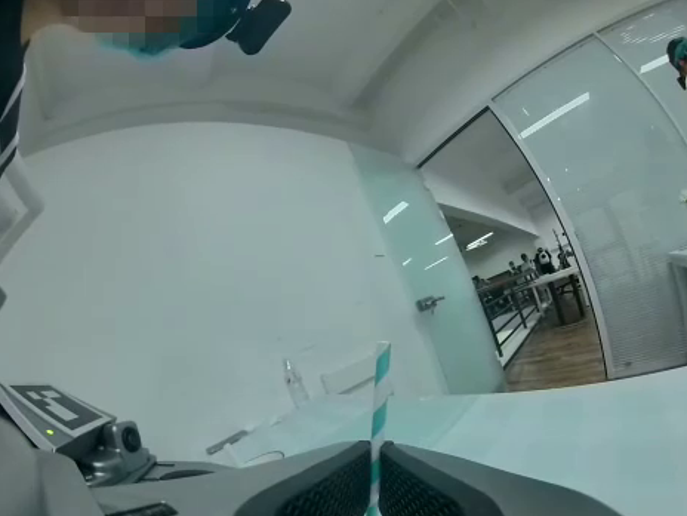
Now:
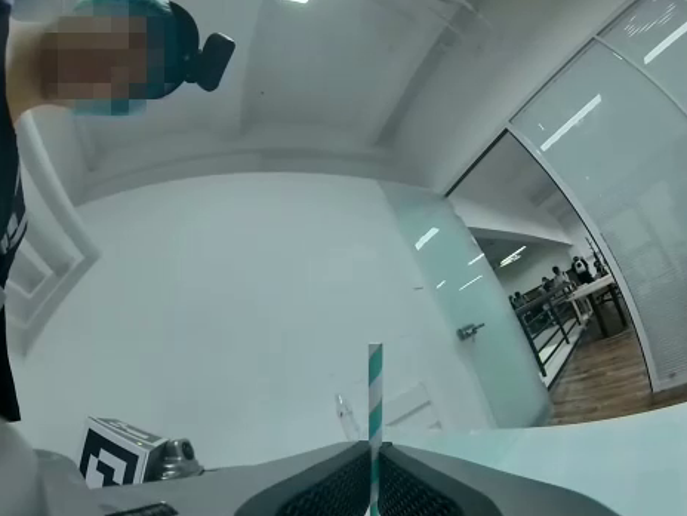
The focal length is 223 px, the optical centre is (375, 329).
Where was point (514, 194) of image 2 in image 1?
[487, 176]
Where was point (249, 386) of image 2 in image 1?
[189, 348]
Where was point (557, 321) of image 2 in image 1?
[516, 306]
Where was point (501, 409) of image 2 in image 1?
[455, 380]
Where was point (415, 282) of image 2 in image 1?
[376, 249]
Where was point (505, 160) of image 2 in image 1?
[483, 141]
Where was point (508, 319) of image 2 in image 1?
[469, 296]
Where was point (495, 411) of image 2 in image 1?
[449, 381]
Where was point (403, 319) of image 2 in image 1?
[361, 285]
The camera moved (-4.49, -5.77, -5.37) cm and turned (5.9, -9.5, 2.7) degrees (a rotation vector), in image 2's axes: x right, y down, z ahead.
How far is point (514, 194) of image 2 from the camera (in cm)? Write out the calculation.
Same point in image 1: (487, 176)
Lens distortion: too large to triangulate
Estimated depth: about 213.1 cm
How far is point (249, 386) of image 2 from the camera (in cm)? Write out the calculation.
Same point in image 1: (189, 348)
Lens distortion: too large to triangulate
Estimated depth: about 86.0 cm
